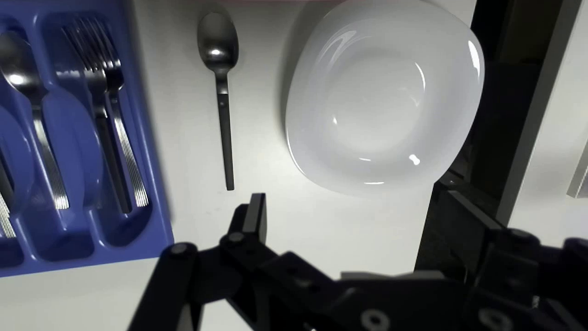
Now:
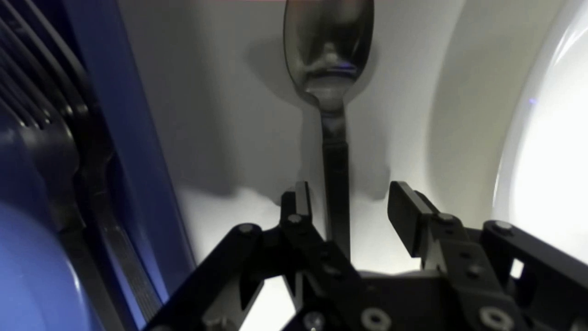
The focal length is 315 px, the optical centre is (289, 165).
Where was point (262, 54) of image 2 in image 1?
[190, 49]
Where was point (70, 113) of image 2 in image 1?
[105, 66]
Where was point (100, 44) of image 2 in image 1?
[121, 41]
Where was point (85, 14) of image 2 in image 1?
[117, 32]
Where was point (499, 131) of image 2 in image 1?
[311, 98]
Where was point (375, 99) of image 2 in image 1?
[244, 75]
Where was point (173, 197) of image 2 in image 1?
[143, 101]
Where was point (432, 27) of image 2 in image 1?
[271, 45]
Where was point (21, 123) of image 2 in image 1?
[85, 68]
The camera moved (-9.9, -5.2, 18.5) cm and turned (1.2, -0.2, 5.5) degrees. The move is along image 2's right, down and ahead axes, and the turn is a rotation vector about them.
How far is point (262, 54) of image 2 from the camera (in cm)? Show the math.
Same point in image 1: (190, 49)
Lens distortion: small
Corrected for the turn = (190, 49) rotated by (-1.2, 0.2, -5.5) degrees = (182, 66)
Disparity in x = 182 − 262 = -80 px
Pixels from centre = 182 − 289 = -107 px
Depth = (focal length × move right − pixels from centre × move ahead) / disparity = (315 × (-9.9) − (-107) × 18.5) / (-80) = (-3118.5 − (-1979.5)) / (-80) = -1139 / (-80) = 14.2 cm
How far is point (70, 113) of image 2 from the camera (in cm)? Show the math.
Same point in image 1: (105, 66)
Lens distortion: small
Corrected for the turn = (105, 66) rotated by (-1.2, 0.2, -5.5) degrees = (99, 91)
Disparity in x = 99 − 70 = 29 px
Pixels from centre = 99 − 289 = -190 px
Depth = (focal length × move right − pixels from centre × move ahead) / disparity = (315 × (-9.9) − (-190) × 18.5) / 29 = (-3118.5 − (-3515)) / 29 = 396.5 / 29 = 13.7 cm
